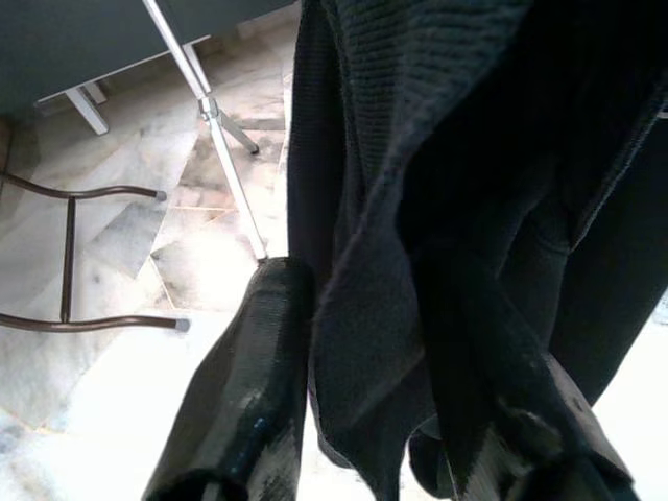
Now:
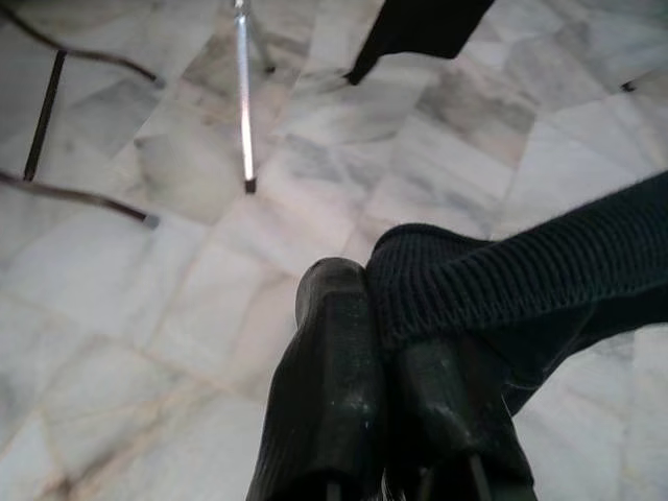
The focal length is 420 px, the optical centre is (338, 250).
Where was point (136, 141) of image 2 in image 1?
[152, 255]
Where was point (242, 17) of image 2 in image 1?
[213, 118]
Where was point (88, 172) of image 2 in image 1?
[117, 297]
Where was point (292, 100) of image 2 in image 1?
[282, 172]
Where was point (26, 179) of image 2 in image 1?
[64, 320]
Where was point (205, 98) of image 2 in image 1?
[203, 196]
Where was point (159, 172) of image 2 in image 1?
[179, 277]
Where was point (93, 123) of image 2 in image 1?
[112, 251]
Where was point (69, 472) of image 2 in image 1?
out of view
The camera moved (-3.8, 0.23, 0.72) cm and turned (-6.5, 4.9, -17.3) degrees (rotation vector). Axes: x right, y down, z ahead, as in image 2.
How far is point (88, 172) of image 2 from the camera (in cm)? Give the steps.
Match in image 1: (117, 297)
Lens distortion: small
With the camera's turn undone = (117, 297) rotated by (6.5, -4.9, 17.3) degrees = (72, 174)
Disparity in x = 72 - 88 = -16 px
Pixels from centre = 72 - 338 = -266 px
Depth = (focal length · move right - pixels from centre · move ahead) / disparity = (420 · (-3.8) - (-266) · 0.72) / (-16) = (-1596 - (-191.52)) / (-16) = -1404.48 / (-16) = 87.8 cm
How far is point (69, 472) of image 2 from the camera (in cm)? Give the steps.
Match in image 1: out of view, so can't triangulate
Depth by eye ≈ 60.9 cm
